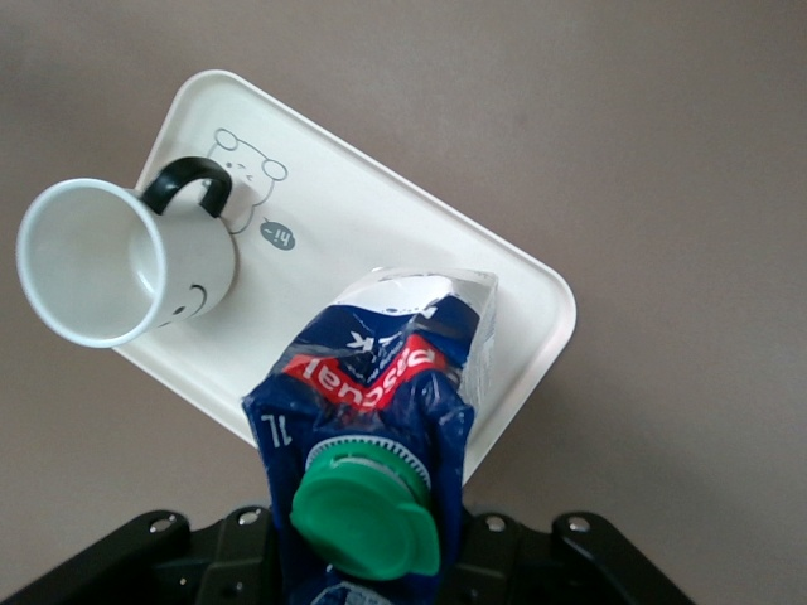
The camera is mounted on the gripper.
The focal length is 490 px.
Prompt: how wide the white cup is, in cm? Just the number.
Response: 8.1

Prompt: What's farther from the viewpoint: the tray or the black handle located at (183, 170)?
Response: tray

